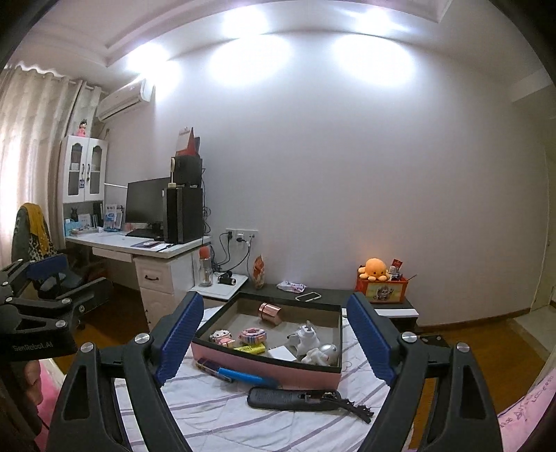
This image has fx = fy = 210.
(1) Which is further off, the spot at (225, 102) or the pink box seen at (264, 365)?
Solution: The spot at (225, 102)
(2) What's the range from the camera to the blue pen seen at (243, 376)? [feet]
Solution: 1.0 feet
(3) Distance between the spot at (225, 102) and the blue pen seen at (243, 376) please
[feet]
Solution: 5.6 feet
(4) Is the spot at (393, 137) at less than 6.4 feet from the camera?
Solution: Yep
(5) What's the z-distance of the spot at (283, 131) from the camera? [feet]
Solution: 4.4 feet
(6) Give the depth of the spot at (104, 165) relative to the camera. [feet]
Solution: 5.6 feet
